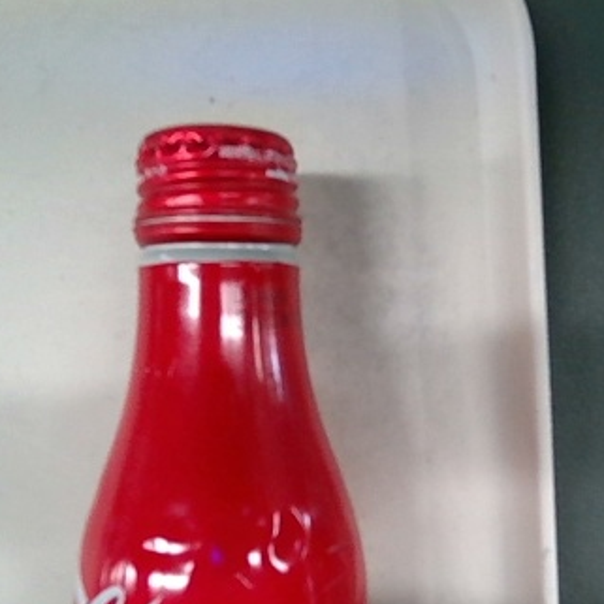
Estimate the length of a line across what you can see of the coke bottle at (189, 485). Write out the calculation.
Physical span ≈ 4.1 cm
Edges: (100, 485), (343, 485)
Apparent span = 343 - 100 = 243 px
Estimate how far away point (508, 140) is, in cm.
15.3
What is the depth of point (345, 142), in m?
0.154
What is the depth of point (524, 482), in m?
0.161
